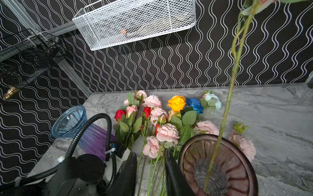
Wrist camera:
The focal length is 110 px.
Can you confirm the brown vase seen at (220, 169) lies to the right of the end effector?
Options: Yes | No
Yes
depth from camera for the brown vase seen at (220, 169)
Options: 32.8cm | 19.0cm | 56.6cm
19.0cm
